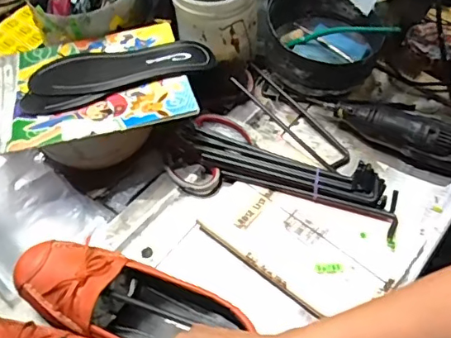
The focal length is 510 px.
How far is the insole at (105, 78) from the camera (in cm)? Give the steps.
Opposite edges: (19, 106), (209, 49)
Physical size ~ 24.2 cm
Size in the image = sqrt((209 - 19)**2 + (106 - 49)**2) = 198 px
Distance = focal length * physical size / size in the image = 510 * 24.2 / 198 = 62.3 cm
